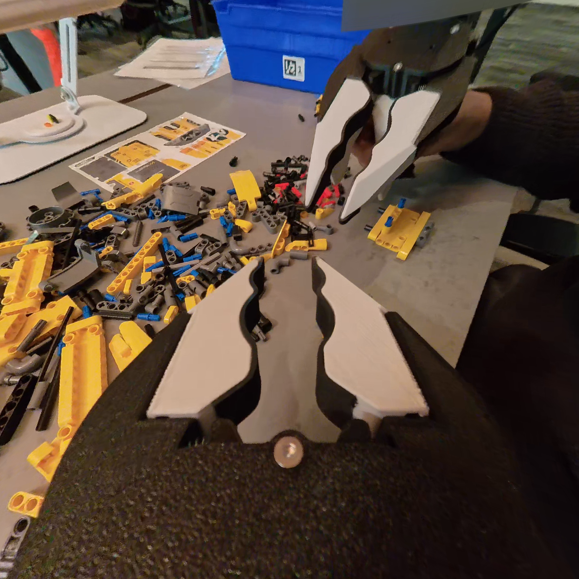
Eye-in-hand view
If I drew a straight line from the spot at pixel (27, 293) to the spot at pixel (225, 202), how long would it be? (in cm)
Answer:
About 17.9 centimeters
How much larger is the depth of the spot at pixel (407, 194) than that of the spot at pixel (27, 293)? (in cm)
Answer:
About 9.3 centimeters
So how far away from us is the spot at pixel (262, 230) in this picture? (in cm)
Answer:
About 25.9 centimeters
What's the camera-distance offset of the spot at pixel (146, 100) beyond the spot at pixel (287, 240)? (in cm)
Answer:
About 19.6 centimeters
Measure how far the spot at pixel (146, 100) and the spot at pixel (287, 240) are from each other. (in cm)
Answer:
About 42.1 centimeters
